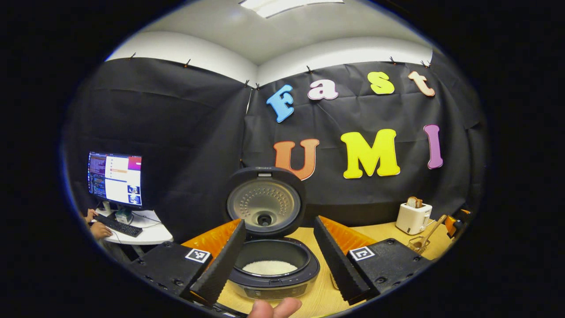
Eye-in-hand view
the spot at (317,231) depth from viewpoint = 5.1 inches
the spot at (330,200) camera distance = 29.5 inches
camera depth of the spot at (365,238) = 3.2 inches
